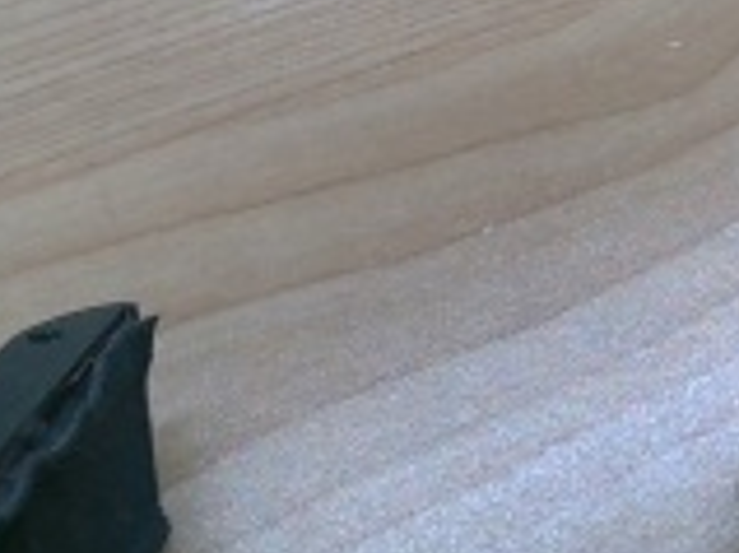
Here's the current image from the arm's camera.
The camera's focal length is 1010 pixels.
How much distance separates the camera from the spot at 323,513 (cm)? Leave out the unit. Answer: 10.6
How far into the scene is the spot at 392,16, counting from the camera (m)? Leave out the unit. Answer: 0.142
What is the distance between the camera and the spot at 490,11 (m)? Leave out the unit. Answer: 0.141
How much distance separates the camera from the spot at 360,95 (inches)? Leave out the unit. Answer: 5.3
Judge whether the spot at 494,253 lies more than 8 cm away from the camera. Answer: yes
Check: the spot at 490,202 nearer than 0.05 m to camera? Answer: no
